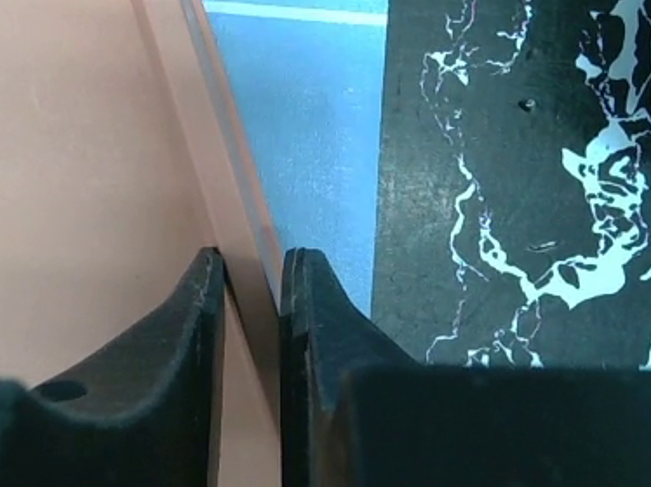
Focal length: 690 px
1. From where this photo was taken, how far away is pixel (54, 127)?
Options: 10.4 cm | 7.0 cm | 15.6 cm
15.6 cm
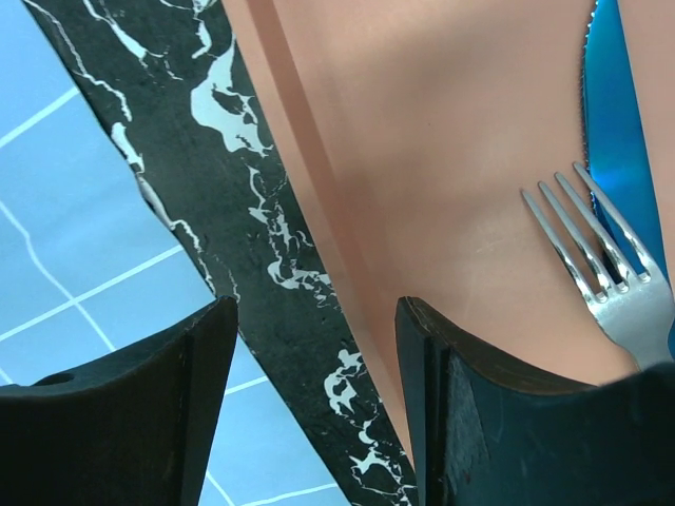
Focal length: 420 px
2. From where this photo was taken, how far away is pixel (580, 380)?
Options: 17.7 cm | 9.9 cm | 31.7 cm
17.7 cm
